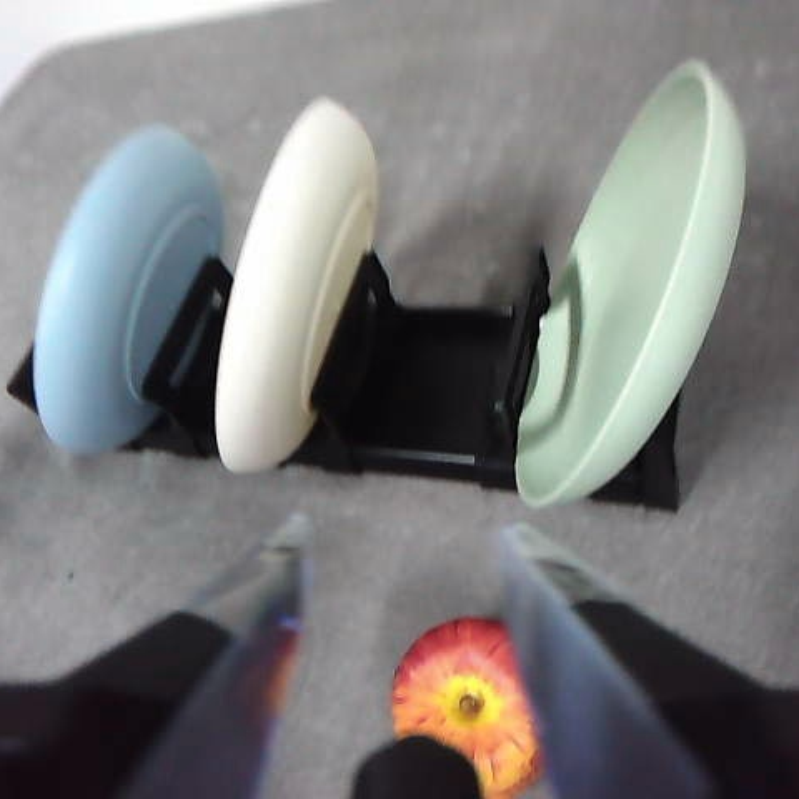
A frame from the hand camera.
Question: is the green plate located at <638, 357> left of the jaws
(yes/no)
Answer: No

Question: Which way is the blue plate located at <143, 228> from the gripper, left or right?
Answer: Left

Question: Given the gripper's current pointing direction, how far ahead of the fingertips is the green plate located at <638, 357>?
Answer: About 11.6 cm

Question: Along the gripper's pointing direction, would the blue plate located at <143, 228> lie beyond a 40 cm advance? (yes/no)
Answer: No

